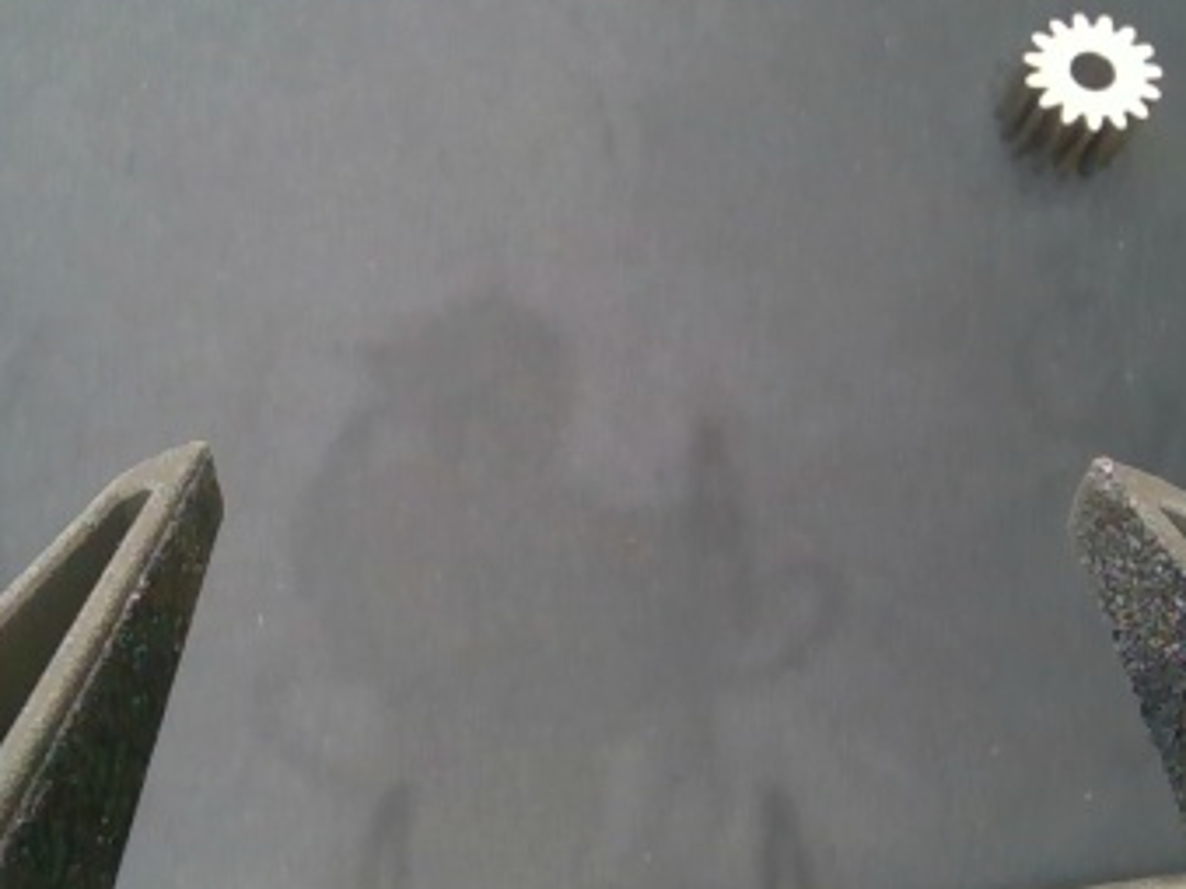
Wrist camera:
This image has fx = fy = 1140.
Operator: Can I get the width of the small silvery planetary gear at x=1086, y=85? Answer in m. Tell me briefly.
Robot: The small silvery planetary gear at x=1086, y=85 is roughly 0.040 meters across.
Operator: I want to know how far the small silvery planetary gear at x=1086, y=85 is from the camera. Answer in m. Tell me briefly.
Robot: The distance between the lens and the small silvery planetary gear at x=1086, y=85 is 0.364 meters.
